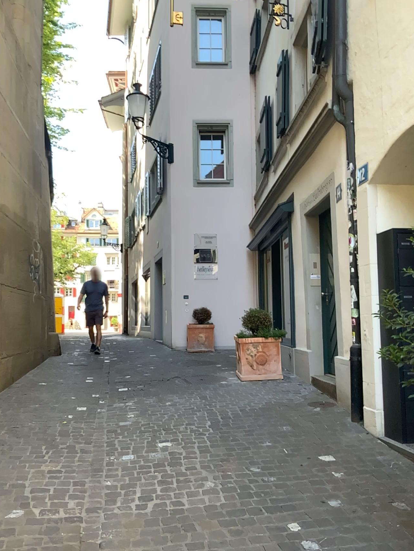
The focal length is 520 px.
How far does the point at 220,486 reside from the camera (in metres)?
3.28

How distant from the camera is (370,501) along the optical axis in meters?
3.03

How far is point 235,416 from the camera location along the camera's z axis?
16.0 ft

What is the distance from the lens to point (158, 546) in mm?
2562

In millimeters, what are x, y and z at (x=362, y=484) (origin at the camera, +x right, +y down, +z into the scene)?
(992, 1330, 3274)

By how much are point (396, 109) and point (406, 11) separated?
685 millimetres

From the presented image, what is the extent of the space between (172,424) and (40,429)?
118 cm

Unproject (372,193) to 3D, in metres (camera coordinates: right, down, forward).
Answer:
(1.42, -0.70, 4.46)

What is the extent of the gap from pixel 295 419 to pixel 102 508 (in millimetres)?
2211

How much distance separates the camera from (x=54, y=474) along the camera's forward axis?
350cm

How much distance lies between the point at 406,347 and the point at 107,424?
10.9 ft

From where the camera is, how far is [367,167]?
4.35 meters

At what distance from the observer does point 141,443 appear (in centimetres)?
418

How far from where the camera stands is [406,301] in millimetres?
2201

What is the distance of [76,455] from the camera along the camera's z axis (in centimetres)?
390

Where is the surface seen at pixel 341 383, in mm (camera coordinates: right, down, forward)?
(1291, 1039, 4961)
